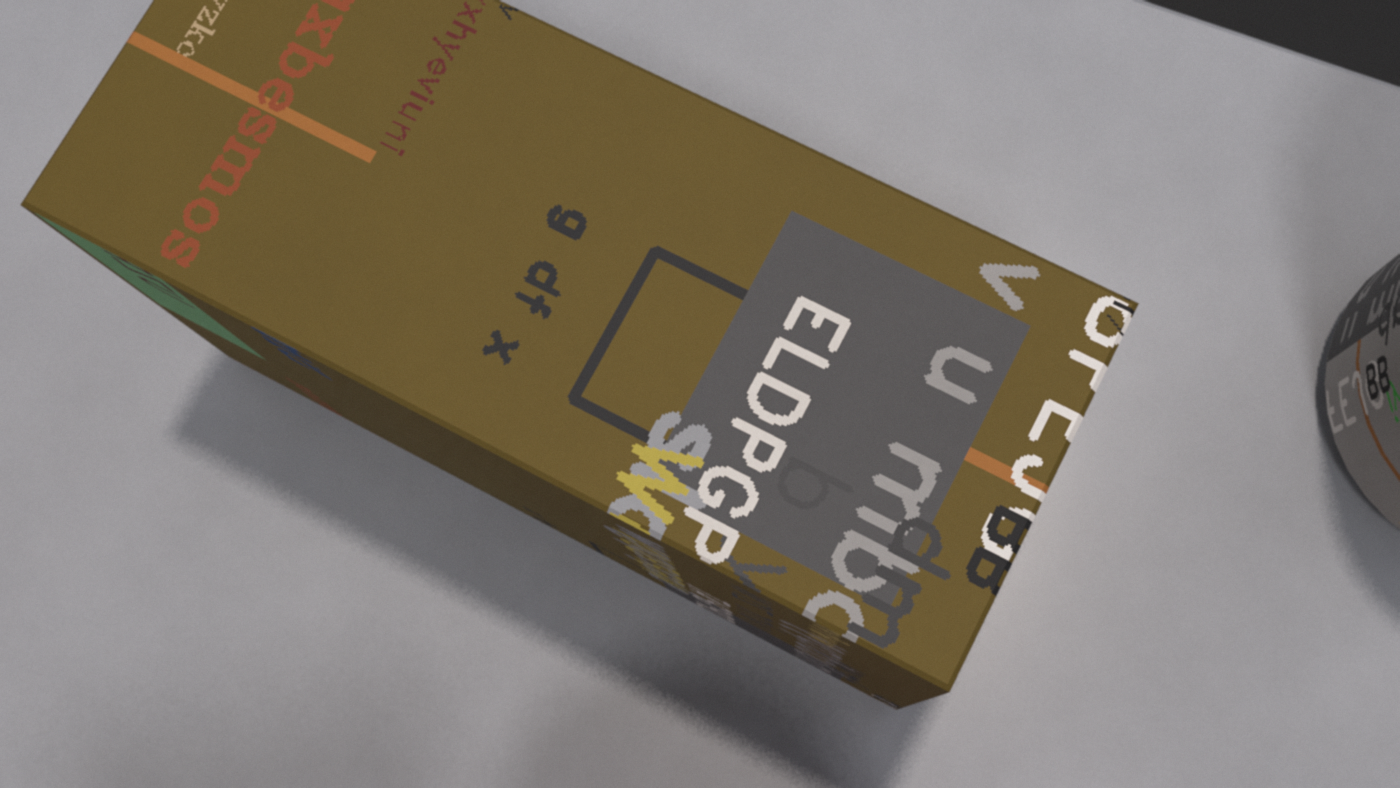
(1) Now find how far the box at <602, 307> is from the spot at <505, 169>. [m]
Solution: about 0.027 m
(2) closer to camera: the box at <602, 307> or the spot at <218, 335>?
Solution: the box at <602, 307>
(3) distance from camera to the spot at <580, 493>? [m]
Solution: about 0.219 m
